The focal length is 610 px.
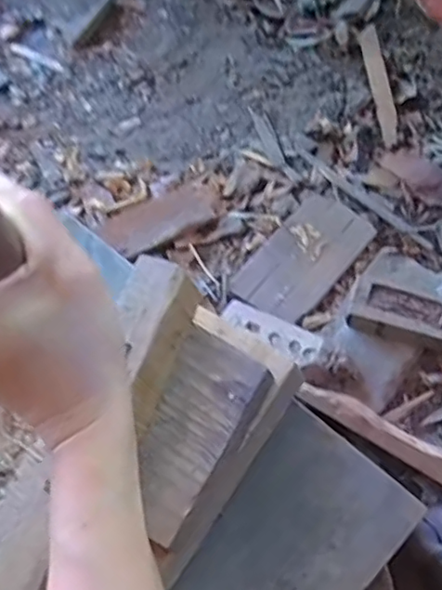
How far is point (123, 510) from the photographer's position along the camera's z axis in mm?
245

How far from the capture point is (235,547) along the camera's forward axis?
18.79 inches

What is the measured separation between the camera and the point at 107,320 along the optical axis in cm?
25.5

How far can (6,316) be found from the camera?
0.768ft

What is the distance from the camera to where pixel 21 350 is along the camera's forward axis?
0.796ft

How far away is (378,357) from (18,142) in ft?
1.872

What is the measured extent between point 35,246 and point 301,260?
0.468 metres

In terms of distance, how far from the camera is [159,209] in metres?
0.765

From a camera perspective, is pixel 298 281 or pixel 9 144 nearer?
pixel 298 281

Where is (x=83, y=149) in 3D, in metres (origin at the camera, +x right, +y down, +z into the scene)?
(-0.184, -0.197, 0.852)

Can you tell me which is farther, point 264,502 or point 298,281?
point 298,281

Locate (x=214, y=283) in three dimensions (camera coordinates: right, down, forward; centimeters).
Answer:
(-0.6, -1.3, 70.4)

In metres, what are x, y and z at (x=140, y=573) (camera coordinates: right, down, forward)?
(-0.031, 0.108, 0.239)

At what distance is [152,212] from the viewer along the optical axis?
765mm

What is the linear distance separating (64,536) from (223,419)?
202 mm

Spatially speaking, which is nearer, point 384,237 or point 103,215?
point 384,237

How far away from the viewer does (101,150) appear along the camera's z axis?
0.842m

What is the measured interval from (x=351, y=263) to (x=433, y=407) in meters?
0.178

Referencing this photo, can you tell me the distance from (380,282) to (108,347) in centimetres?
41.5

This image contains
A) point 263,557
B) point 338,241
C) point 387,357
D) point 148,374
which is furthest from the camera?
point 338,241

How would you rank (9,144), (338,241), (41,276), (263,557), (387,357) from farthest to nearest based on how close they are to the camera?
(9,144), (338,241), (387,357), (263,557), (41,276)

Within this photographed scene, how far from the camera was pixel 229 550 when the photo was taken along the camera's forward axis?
1.563 ft

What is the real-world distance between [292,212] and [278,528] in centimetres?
37.4
